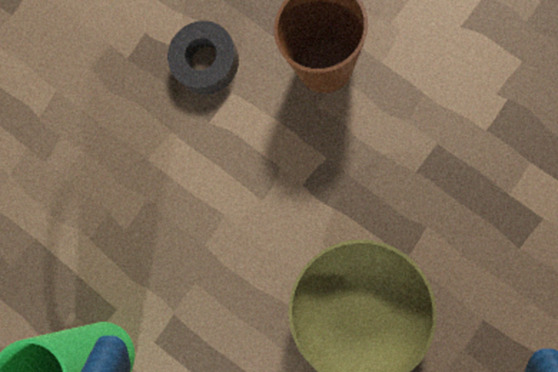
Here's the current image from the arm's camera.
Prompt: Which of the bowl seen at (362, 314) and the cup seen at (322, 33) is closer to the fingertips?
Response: bowl

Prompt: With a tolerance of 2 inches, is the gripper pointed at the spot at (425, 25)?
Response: no

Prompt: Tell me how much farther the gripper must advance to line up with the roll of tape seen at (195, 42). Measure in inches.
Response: 15.6

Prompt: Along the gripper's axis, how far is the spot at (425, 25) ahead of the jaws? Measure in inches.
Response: 15.5

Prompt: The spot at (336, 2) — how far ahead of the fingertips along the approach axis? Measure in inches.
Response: 13.8

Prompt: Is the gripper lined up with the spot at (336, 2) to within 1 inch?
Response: no

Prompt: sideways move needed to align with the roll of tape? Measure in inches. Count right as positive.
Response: -4.4

